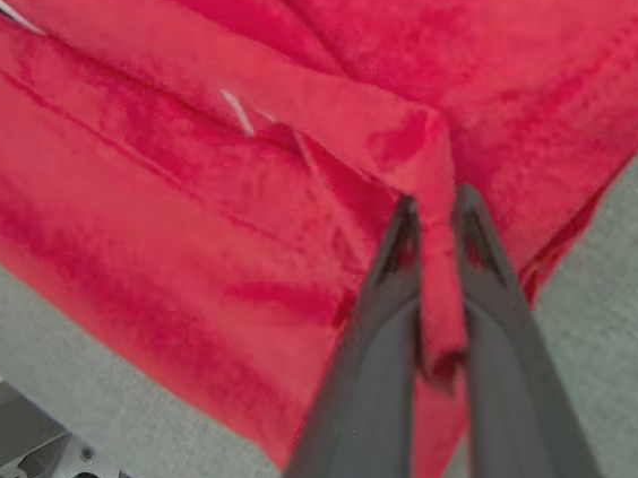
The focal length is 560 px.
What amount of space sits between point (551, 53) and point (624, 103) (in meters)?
0.02

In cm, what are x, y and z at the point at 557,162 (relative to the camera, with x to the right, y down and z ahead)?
(5.0, -1.6, 11.0)

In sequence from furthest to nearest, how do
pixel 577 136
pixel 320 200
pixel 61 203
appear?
pixel 61 203 > pixel 320 200 > pixel 577 136

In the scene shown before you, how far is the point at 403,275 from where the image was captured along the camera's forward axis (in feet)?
0.28

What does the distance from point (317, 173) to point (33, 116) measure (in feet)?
0.27

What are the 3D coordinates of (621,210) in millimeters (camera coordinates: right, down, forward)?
(67, -6, 113)

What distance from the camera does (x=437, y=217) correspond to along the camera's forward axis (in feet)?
0.30

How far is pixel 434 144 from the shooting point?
0.10 metres

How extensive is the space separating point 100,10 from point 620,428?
6.24 inches

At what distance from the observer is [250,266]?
0.466ft

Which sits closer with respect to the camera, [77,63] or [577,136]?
[577,136]

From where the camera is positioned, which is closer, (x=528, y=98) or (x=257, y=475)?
(x=528, y=98)

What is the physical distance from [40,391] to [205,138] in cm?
9.8

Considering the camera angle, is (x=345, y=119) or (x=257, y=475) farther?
(x=257, y=475)

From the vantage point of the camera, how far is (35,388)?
0.19 metres

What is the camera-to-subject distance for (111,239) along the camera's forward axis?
0.509 feet

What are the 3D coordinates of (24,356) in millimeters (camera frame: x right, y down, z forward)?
(-85, 34, 186)

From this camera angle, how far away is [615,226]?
0.375ft

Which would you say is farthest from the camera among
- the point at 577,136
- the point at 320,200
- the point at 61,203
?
the point at 61,203

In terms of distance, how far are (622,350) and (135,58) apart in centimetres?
13.6

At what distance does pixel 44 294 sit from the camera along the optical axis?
0.17 metres

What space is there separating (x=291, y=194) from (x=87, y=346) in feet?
0.27

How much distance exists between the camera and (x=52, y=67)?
155 mm
